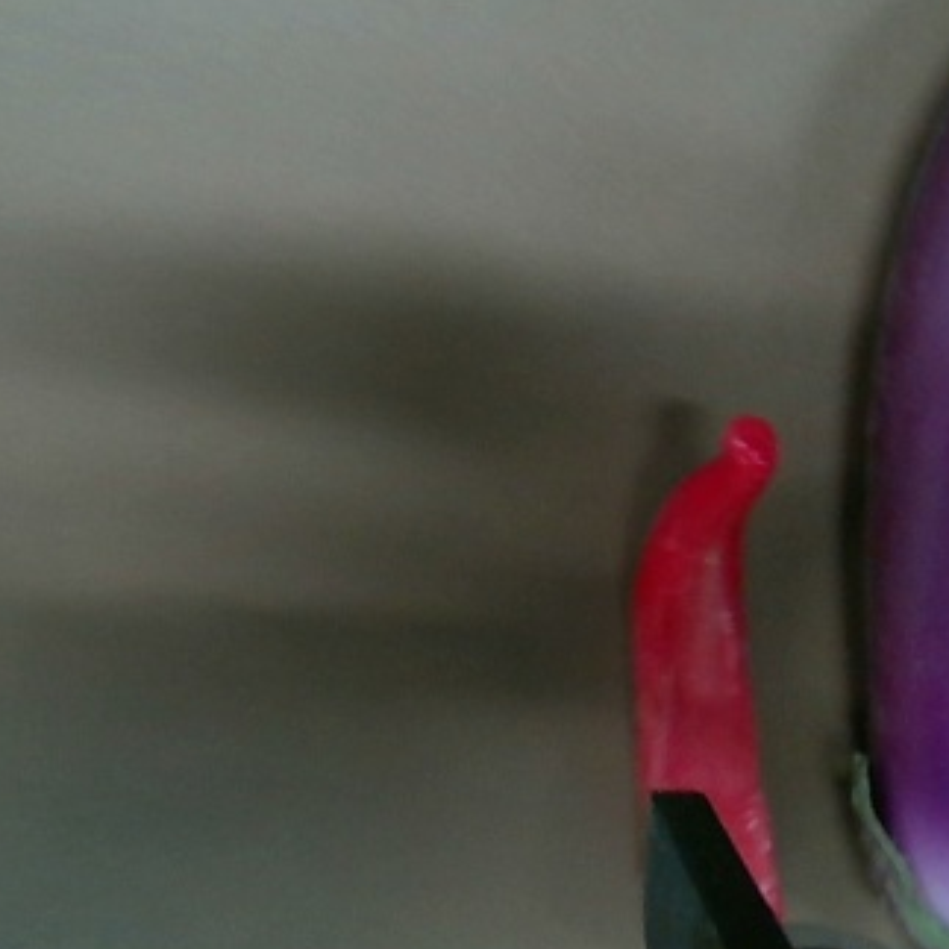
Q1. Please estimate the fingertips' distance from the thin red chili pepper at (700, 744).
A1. Roughly 5.2 in.

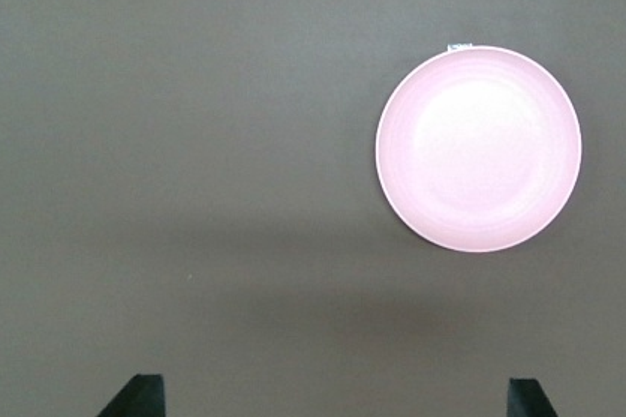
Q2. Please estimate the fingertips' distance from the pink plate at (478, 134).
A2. Roughly 17.1 in.

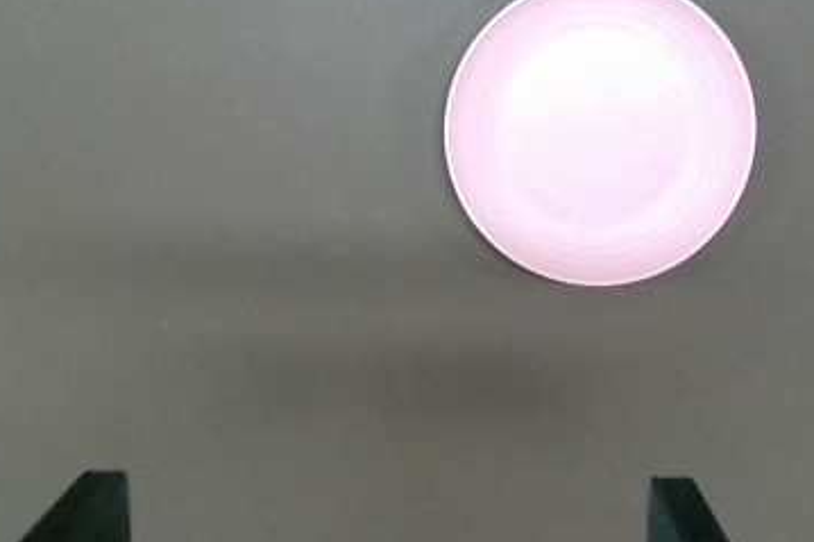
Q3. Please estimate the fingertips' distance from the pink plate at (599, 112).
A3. Roughly 17.1 in.

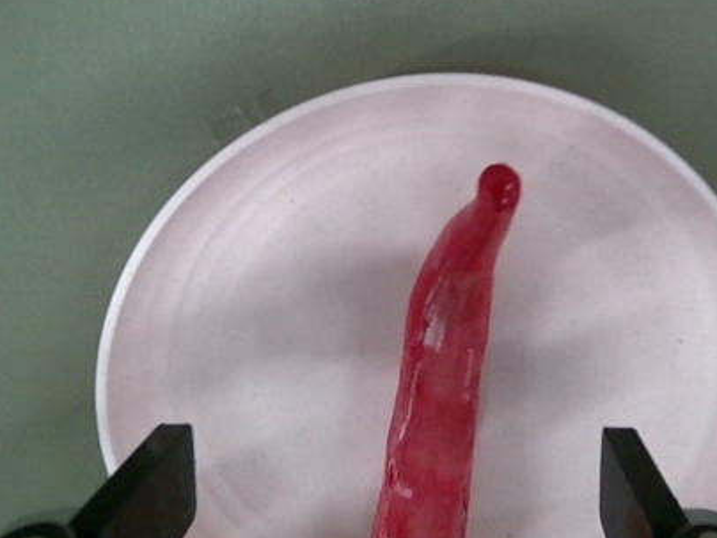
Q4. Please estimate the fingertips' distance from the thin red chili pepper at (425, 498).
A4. Roughly 2.1 in.

